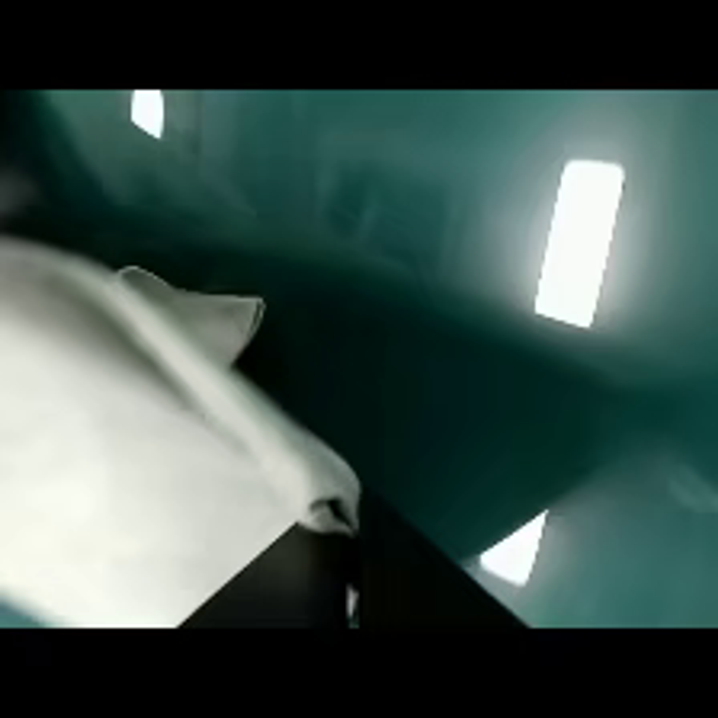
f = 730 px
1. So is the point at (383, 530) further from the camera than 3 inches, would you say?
Yes.
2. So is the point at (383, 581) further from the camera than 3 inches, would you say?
Yes.
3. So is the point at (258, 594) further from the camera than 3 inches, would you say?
Yes.
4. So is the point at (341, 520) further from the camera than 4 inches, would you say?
Yes.
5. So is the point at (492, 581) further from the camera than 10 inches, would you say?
No.
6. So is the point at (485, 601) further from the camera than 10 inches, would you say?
No.
